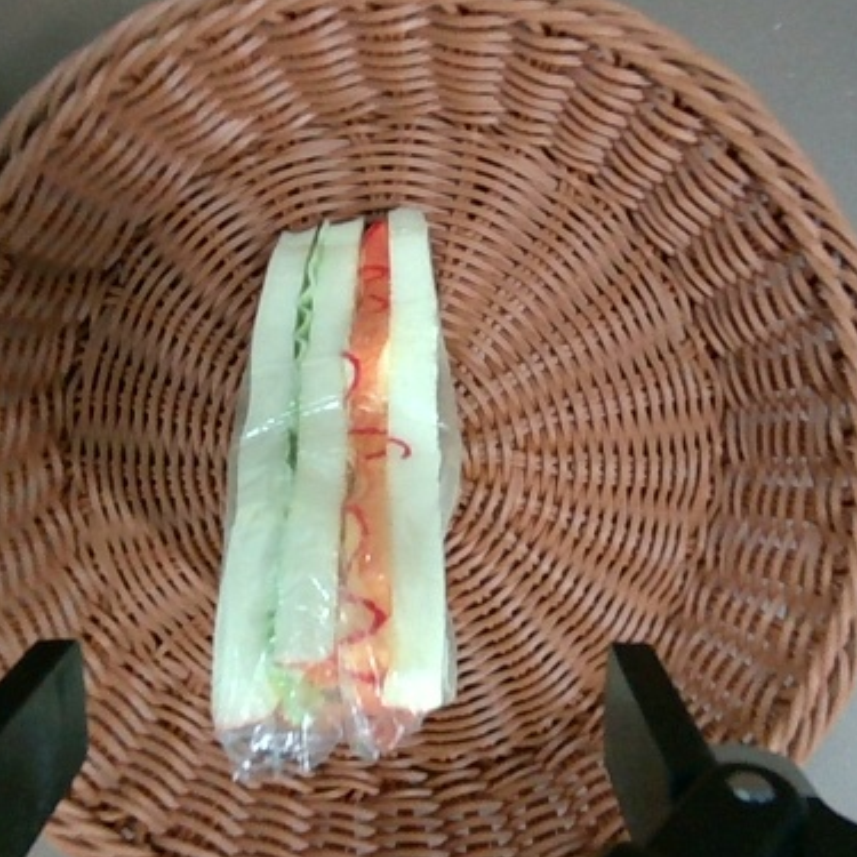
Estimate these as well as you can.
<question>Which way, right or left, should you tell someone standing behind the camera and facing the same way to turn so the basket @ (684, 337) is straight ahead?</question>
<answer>right</answer>
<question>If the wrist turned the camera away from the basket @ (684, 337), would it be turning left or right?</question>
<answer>left</answer>
